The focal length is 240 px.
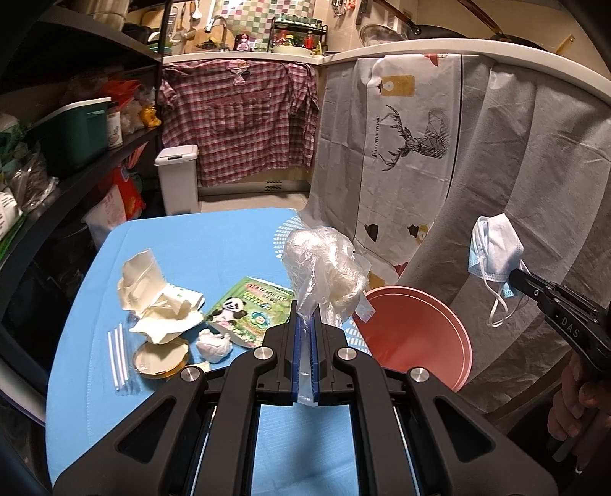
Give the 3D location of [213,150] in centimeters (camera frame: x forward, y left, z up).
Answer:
(105.2, 46.7, 49.6)

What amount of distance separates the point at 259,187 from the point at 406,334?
3.762 ft

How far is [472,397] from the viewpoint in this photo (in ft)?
1.134

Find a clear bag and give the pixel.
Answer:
(325, 267)

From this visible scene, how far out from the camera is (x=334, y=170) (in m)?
0.967

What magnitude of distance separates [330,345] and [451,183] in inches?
20.17

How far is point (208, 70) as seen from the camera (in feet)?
2.628

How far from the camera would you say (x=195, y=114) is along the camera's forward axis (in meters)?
0.916

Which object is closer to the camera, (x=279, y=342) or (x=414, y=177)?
(x=279, y=342)

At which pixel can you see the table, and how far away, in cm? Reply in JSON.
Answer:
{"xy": [183, 244], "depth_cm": 41.8}

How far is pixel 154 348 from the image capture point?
9.19 inches

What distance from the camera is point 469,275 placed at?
16.50 inches

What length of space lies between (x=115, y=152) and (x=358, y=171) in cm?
76.3

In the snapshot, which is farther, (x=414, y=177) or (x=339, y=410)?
(x=414, y=177)

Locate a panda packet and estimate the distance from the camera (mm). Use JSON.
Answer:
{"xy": [244, 309], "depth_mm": 297}

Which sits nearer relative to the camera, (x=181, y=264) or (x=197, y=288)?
(x=197, y=288)

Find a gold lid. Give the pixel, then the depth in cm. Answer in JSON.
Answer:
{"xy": [160, 359], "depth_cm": 22.5}

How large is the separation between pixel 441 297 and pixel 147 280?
58.1cm

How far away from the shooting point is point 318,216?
3.797 ft

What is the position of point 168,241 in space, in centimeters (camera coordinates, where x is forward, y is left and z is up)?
(41.7, 27.6, 1.4)

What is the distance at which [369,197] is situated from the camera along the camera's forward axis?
27.44 inches
